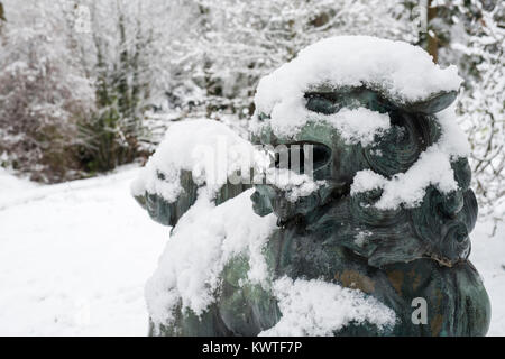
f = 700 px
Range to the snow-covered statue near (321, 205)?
172.1 centimeters
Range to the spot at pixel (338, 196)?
171.7 centimeters
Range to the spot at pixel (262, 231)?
186.3 centimeters
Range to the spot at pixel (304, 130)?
166.5 centimeters
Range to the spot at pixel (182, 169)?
233.0 centimeters
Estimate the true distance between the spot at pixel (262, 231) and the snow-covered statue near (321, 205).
21.6 centimeters
